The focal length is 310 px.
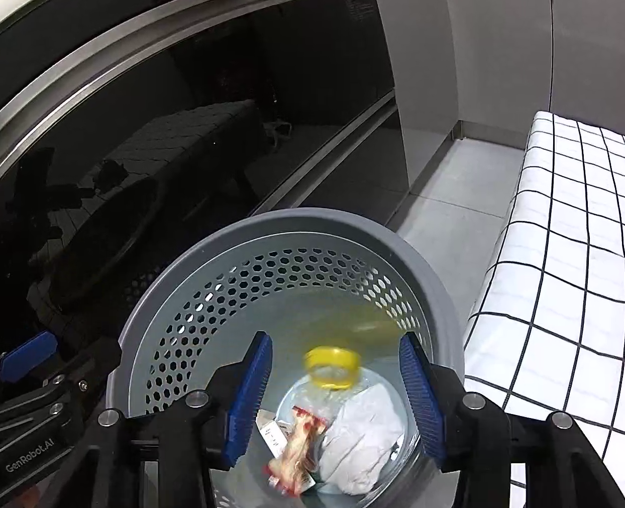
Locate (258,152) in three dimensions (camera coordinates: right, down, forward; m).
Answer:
(-0.072, -0.132, 0.384)

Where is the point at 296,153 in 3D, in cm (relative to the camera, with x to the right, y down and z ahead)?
(-2.5, -14.8, 43.8)

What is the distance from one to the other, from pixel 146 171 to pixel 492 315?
33.1cm

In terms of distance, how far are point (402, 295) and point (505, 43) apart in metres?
1.004

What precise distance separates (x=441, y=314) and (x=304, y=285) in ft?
0.571

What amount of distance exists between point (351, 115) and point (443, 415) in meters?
0.530

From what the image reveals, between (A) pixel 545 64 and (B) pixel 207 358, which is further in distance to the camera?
(A) pixel 545 64

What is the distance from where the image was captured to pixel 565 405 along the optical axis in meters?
0.115

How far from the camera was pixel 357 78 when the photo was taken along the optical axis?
19.23 inches

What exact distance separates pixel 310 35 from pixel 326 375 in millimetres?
475

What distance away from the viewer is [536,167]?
247 mm

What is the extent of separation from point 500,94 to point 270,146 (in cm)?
91.1

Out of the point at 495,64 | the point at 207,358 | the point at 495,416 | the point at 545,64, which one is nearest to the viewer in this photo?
the point at 495,416

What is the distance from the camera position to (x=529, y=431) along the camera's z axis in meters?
0.059

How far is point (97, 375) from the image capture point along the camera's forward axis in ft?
0.375

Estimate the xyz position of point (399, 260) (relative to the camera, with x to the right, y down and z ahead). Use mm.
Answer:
(56, 4, 193)

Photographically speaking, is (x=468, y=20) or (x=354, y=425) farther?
(x=468, y=20)

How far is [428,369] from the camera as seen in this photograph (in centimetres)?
8.8

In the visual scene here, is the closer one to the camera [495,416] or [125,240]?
[495,416]

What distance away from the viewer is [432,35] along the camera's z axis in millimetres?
658

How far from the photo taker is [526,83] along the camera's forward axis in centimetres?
72.0

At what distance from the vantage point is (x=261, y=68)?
0.338 m

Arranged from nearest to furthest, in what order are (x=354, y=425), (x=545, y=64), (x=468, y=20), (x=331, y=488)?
(x=331, y=488), (x=354, y=425), (x=545, y=64), (x=468, y=20)
